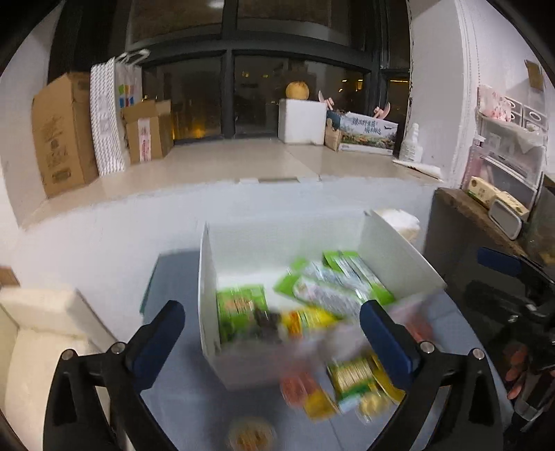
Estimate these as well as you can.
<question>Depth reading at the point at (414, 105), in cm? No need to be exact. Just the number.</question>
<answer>61</answer>
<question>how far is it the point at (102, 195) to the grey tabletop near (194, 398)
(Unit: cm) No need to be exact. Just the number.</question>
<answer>49</answer>
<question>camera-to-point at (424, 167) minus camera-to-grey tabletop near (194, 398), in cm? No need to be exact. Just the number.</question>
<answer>42</answer>
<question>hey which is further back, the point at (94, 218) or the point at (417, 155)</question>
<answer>point at (417, 155)</answer>
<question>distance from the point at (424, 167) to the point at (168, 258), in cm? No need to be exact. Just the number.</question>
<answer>88</answer>
